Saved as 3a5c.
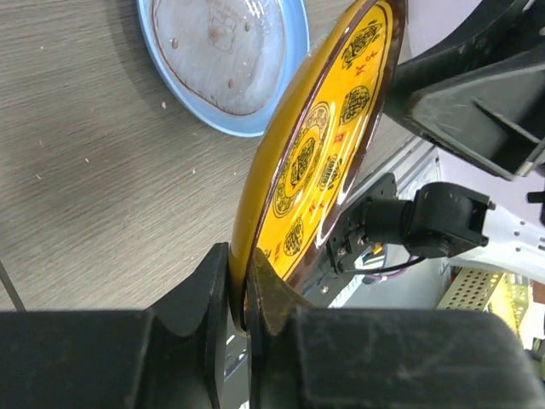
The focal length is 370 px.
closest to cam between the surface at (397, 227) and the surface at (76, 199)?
the surface at (76, 199)
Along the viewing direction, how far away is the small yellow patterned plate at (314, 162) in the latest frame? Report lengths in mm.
182mm
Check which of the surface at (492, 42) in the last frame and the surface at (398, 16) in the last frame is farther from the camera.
the surface at (492, 42) in the last frame
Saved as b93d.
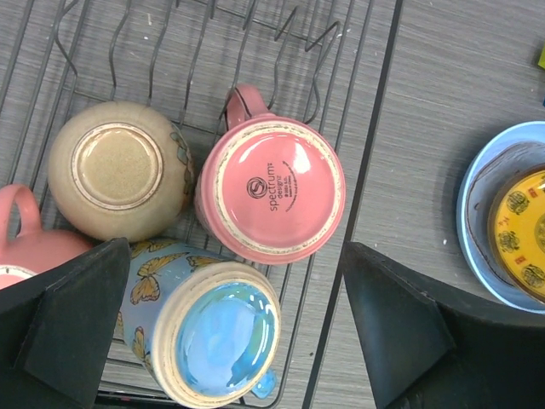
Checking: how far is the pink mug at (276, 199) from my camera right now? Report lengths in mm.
212mm
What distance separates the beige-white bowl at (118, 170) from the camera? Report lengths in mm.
235mm
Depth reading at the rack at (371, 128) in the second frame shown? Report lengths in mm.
383mm
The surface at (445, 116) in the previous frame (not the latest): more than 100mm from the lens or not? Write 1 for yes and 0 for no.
1
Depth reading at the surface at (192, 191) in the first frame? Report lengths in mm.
326mm
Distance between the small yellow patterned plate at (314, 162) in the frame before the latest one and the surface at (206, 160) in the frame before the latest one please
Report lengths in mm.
176mm
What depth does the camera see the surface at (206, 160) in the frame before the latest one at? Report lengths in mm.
336mm
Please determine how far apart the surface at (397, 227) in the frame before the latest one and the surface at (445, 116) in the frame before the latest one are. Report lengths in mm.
317mm
